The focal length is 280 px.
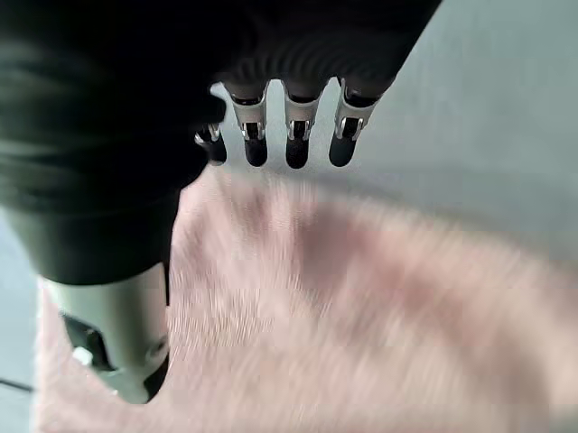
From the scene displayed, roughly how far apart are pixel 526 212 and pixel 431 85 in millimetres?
143

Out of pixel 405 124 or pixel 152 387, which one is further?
pixel 405 124

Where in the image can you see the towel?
(361,308)

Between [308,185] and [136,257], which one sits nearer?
[136,257]

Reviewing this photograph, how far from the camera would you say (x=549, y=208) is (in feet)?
0.833

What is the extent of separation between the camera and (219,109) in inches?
2.73

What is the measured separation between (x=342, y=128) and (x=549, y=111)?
0.712 ft

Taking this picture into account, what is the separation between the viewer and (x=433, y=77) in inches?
9.25

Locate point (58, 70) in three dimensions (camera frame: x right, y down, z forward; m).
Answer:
(-0.033, -0.024, 0.043)

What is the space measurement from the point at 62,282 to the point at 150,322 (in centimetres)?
2.3

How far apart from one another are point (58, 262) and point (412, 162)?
26.4 cm

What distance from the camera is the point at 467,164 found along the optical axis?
0.822 feet

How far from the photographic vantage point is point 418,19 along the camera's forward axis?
72 millimetres

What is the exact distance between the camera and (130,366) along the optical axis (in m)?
0.077

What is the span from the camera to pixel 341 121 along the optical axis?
14.4cm

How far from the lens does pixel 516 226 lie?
0.851 ft

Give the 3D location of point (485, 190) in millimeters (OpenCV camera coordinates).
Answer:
(188, -34, 255)

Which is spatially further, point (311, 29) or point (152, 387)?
point (152, 387)
